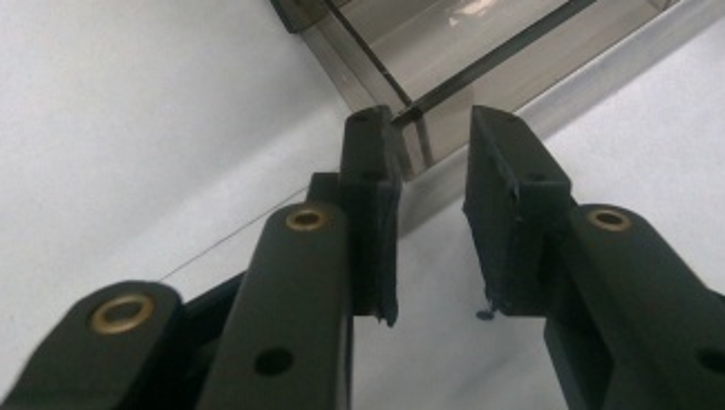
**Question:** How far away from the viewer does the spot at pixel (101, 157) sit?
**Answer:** 141 millimetres

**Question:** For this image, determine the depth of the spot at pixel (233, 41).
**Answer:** 145 millimetres

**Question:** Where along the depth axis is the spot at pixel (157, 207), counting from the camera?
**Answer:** 132 millimetres

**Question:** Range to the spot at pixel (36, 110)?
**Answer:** 151 millimetres

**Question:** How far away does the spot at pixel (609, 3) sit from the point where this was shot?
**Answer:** 93 millimetres

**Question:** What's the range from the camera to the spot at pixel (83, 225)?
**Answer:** 135 millimetres

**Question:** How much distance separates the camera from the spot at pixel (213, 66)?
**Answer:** 143 millimetres

